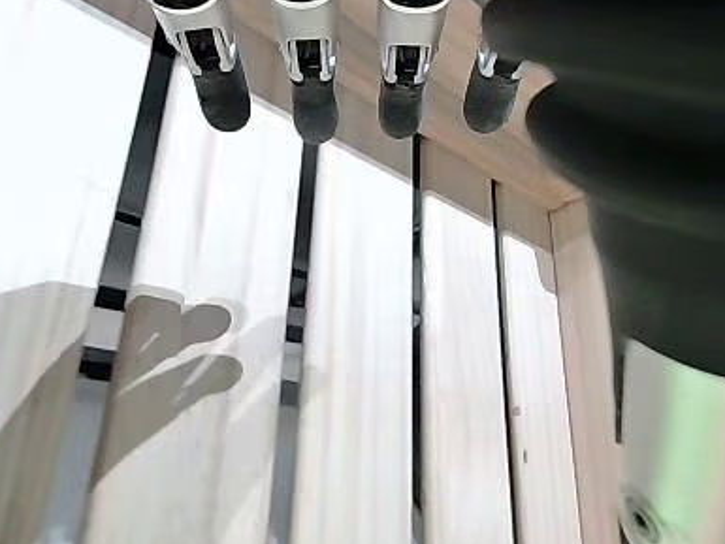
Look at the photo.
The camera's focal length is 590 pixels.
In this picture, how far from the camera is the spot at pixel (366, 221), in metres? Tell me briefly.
The spot at pixel (366, 221) sits about 0.319 m away.
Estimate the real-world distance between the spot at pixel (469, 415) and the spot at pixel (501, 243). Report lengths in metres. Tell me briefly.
The distance is about 0.128 m.
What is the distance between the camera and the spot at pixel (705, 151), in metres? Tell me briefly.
About 0.062 m.
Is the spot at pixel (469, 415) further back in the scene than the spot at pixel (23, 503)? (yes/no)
yes
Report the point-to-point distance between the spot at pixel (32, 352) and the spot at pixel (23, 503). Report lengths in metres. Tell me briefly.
Just about 0.046 m.
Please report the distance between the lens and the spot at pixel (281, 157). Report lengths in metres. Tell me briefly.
0.285 m.
